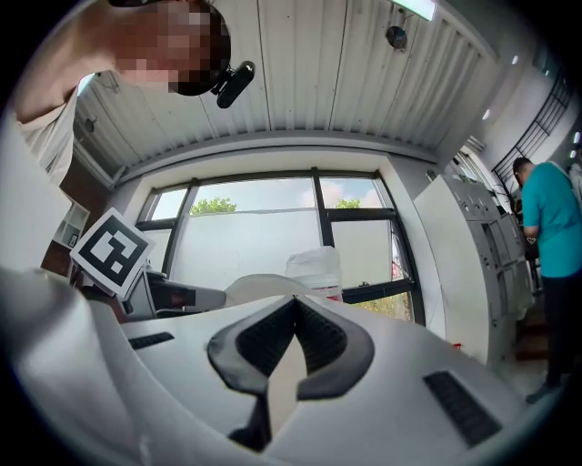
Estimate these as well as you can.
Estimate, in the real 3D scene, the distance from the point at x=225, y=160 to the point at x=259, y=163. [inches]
Roughly 16.8 in in a straight line.

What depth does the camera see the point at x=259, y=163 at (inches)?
Maybe 60.9 in.

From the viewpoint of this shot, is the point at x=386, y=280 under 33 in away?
nope

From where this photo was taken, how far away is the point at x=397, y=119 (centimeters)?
I'd estimate 116.5 cm.

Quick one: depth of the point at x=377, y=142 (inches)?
Roughly 53.5 in.

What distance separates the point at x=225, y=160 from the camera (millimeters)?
Maybe 1456 mm.

